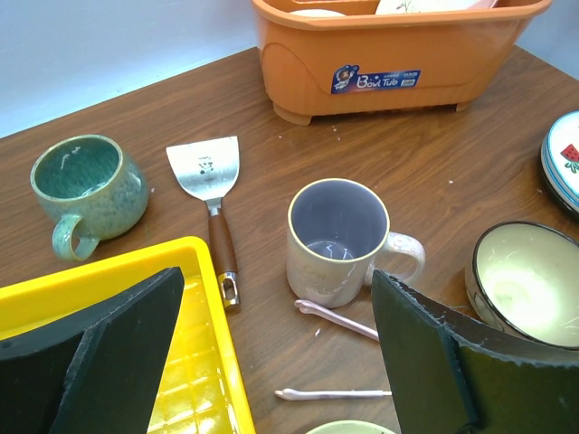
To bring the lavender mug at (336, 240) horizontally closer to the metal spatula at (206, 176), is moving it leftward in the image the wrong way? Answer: No.
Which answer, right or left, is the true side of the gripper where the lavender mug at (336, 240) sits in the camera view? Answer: Right.
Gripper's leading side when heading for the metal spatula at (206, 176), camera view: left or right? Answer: Left.
